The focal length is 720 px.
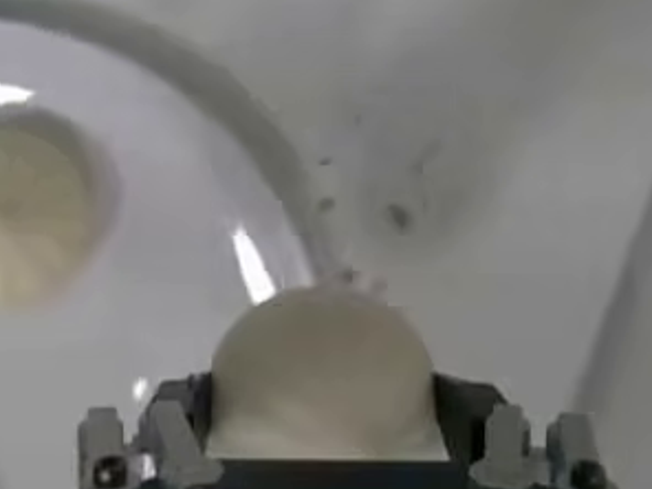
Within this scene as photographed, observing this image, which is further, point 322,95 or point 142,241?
point 322,95

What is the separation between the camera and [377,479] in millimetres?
160

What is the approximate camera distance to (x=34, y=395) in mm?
360

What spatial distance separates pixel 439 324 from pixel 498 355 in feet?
0.156

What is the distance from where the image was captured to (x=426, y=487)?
157mm

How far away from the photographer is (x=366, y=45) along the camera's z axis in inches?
16.02

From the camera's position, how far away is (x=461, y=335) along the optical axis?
0.448 meters

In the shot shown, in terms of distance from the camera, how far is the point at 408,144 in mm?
423

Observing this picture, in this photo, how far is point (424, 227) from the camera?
43.2 centimetres

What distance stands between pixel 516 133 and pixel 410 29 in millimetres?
93

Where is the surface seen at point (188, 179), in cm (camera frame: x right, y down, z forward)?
(-6.8, -3.2, 35.1)

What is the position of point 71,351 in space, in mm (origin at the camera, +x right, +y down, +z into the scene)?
(-130, 54, 364)

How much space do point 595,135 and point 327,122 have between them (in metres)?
0.184

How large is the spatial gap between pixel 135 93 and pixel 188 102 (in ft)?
0.091

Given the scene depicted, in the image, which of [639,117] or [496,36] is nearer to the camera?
[496,36]

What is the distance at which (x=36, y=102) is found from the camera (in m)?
0.328

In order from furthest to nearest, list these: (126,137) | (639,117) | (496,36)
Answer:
(639,117), (496,36), (126,137)

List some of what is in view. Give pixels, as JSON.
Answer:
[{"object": "held baozi", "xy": [320, 375]}]
